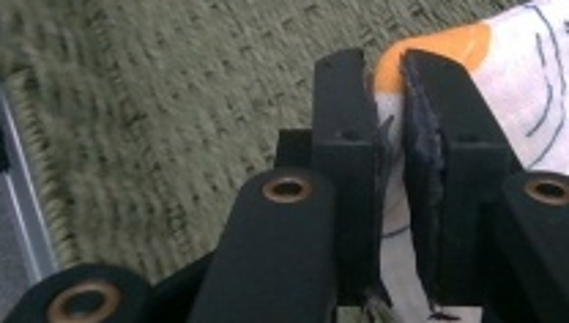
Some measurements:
Question: Please compare the spot at (x=532, y=20) and the spot at (x=176, y=20) and say which is nearer to the camera.
(A) the spot at (x=176, y=20)
(B) the spot at (x=532, y=20)
Answer: B

Question: depth of the spot at (x=294, y=266)
(A) 6.6 centimetres
(B) 14.6 centimetres
(C) 9.8 centimetres
Answer: A

Question: I want to know how far the spot at (x=253, y=130) is from the camera.
(A) 23.6 centimetres
(B) 16.8 centimetres
Answer: A

Question: camera-to-spot at (x=127, y=23) minus camera-to-spot at (x=534, y=182)?
(A) 5.6 centimetres
(B) 3.0 centimetres
(C) 10.3 centimetres
(D) 19.1 centimetres
Answer: D

Question: If I'm looking through this camera, how far away is the spot at (x=201, y=124)?
(A) 24.6 centimetres
(B) 97.7 centimetres
(C) 49.0 centimetres
Answer: A

